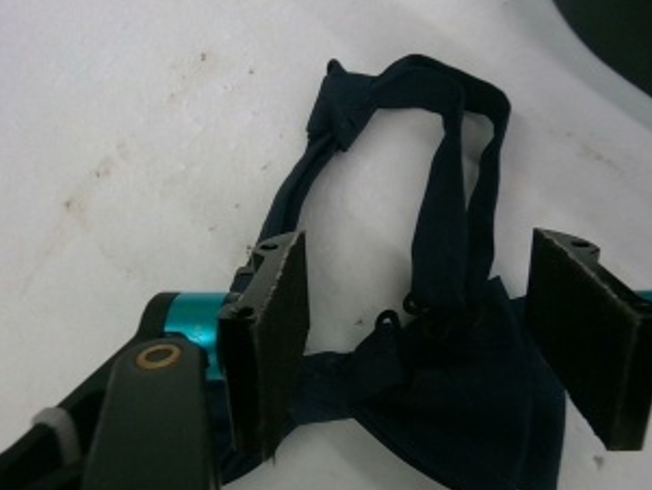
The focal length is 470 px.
I'd like the distance from the camera to the surface at [473, 332]. [millimeters]
Answer: 113 mm
What's the depth of the surface at [48, 76] in this frame in millimeters?
Answer: 192 mm
Estimate, in the real 3D scene, the distance from the surface at [48, 76] to the surface at [289, 176]. [millimeters]
Answer: 115 mm
Estimate the distance from the camera to the surface at [542, 343]. [millimeters]
Answer: 91 mm
The surface at [585, 131] from the surface at [466, 347], distance in millimeters?
Answer: 71 mm
